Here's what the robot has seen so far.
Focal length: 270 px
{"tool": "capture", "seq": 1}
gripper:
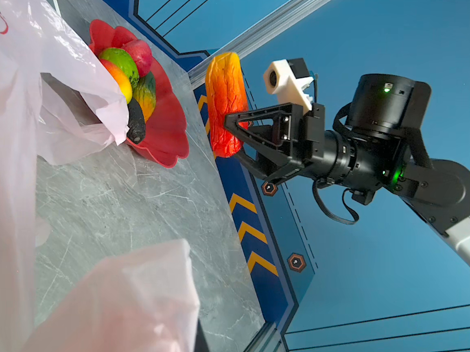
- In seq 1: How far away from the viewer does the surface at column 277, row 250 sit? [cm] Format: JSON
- {"result_cm": 78.3}
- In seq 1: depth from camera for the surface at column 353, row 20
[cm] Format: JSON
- {"result_cm": 77.9}
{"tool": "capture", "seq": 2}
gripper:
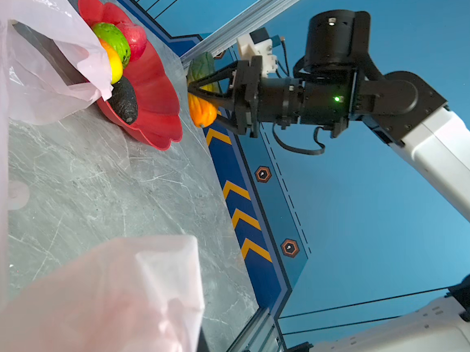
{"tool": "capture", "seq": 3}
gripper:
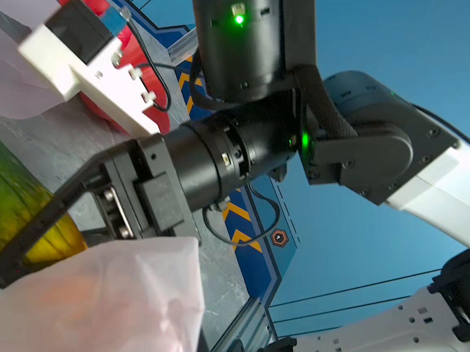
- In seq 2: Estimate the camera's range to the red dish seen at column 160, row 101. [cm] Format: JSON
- {"result_cm": 52.7}
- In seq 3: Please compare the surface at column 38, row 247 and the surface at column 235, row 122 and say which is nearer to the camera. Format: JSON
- {"result": "surface at column 38, row 247"}
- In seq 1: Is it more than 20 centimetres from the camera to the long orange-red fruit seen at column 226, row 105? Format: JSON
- {"result": true}
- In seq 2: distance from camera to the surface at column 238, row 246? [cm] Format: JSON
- {"result_cm": 71.8}
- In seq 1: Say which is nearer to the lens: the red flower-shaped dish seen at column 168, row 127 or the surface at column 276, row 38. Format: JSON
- {"result": "red flower-shaped dish seen at column 168, row 127"}
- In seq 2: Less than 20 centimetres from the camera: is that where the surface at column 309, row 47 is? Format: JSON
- {"result": false}
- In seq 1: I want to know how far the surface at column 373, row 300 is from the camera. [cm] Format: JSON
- {"result_cm": 70.1}
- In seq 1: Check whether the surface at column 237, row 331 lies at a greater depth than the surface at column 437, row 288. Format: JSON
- {"result": false}
